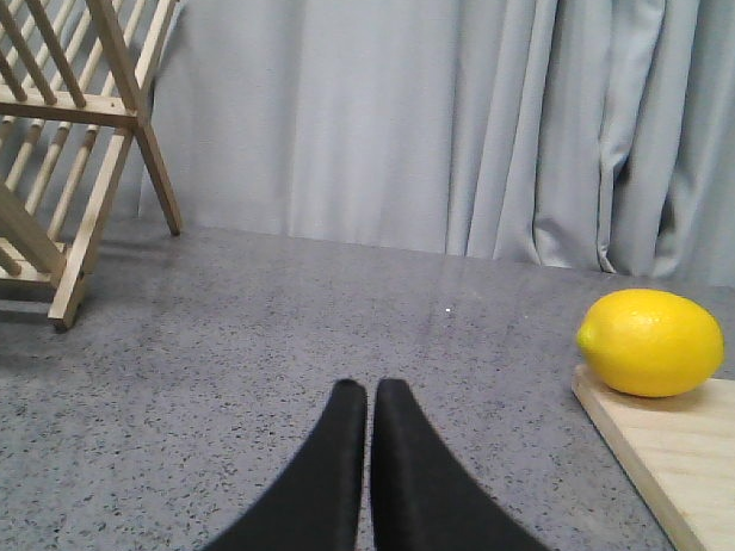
1. How far does the camera sit from the spot at 370,41 in centimetres?
66.4
2. Which object has the greater depth, the spot at 171,249 or the spot at 228,495?
spot at 171,249
3. What's the distance between the spot at 228,495 and the spot at 168,25 in centimetres?
53.7
4. the spot at 400,375 or the spot at 168,25 nearer to camera
spot at 400,375
5. I wonder if the spot at 164,466 is further away from the camera than the spot at 97,196. (Y/N)
N
6. The spot at 400,375 from the spot at 97,196, distance in centimetres?
26.4
